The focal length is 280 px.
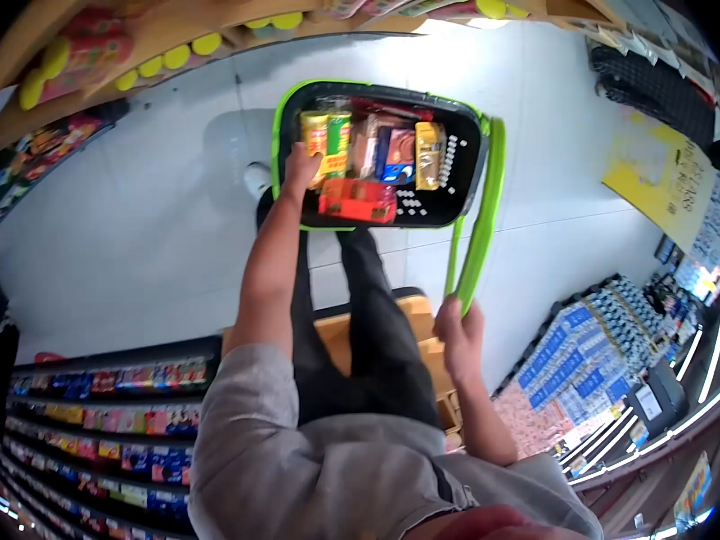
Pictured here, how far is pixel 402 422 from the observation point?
0.455 metres

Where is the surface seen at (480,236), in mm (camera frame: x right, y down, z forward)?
(129, -36, 275)

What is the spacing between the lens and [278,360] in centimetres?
27.1

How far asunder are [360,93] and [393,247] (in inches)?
33.99

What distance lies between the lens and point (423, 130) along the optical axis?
65.4cm

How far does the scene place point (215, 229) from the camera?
97.5 centimetres

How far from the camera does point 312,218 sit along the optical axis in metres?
0.698

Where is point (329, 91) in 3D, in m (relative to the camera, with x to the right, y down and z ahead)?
(-0.060, -0.376, 0.494)

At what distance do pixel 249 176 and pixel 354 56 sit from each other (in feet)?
1.861

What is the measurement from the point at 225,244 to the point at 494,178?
102.9cm

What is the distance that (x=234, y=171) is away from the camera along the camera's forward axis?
0.892m

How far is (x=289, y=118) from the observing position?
51.8 cm

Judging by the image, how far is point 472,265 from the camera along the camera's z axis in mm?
295

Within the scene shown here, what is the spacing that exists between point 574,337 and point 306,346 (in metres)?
2.342

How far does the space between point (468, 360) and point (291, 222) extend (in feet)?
1.093

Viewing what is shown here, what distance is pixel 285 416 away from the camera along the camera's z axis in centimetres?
23.2

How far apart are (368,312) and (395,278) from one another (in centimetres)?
75.5

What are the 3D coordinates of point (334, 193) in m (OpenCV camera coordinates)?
(-0.063, -0.193, 0.679)
